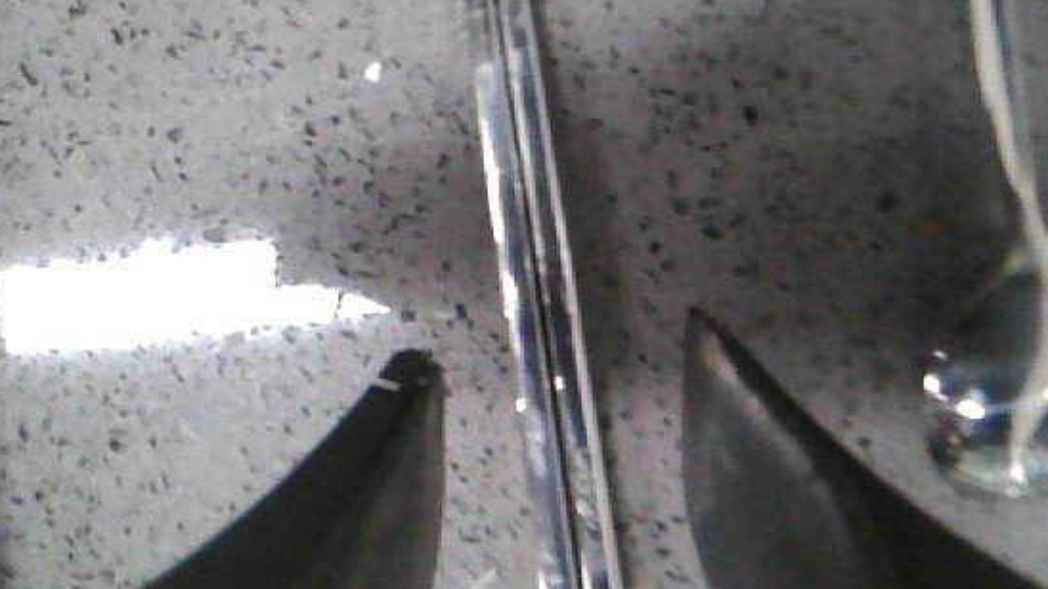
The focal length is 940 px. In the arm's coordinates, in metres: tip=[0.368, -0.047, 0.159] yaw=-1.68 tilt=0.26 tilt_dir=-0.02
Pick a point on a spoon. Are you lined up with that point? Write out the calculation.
Spoon: pixel (1035, 385)
Going straight down, the gripper lands at: (578, 322)
Gap right in the picture ≈ 0.077 m
Gap up in the picture ≈ -0.014 m
Picture right, in the arm's axes = (cos(yaw), sin(yaw)) = (cos(-1.68), sin(-1.68)) = (-0.109, -0.994)
Picture up, in the arm's axes = (-sin(yaw), cos(yaw)) = (0.994, -0.109)
Move = gap right × picture right + gap up × picture up = 0.077 × (-0.109, -0.994) + (-0.014) × (0.994, -0.109) = (-0.022, -0.075) m
New position = tip + move = (0.368, -0.047) + (-0.022, -0.075) = (0.346, -0.122) m
Length of the move = √((-0.022)² + (-0.075)²) = 0.078 m
Lined up (within 0.02 m)? 0.078 ≥ 0.02, so no
